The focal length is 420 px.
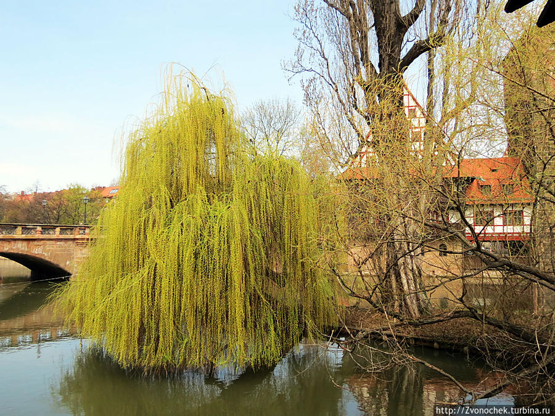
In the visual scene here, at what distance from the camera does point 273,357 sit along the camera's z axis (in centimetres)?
692

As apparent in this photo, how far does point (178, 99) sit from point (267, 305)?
3.86 m

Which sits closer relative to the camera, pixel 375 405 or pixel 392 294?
pixel 375 405

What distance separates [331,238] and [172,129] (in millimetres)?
3279

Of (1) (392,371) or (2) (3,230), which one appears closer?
(1) (392,371)

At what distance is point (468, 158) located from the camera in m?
6.04

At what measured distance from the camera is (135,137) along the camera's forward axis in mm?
7344

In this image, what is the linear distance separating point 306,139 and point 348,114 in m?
1.26

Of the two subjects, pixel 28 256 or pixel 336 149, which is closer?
pixel 336 149

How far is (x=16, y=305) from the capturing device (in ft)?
52.5

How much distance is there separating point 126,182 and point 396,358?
5112 millimetres

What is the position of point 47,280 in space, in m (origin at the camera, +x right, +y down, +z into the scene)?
(-14.15, 4.43, 25.62)

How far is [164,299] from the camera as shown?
606cm

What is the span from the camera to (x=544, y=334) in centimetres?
621

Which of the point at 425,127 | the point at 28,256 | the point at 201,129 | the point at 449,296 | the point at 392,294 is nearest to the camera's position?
the point at 425,127

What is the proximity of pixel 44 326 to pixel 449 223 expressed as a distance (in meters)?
11.5

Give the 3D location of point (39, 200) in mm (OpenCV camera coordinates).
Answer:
(-23477, -731, 41188)

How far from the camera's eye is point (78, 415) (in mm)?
5984

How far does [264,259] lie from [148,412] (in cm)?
281

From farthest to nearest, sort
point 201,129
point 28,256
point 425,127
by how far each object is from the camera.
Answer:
point 28,256 > point 201,129 > point 425,127

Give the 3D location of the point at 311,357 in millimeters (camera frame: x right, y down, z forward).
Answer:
(685, 3042, 8500)

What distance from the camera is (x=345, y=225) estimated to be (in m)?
7.25

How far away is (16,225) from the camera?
19.6 m
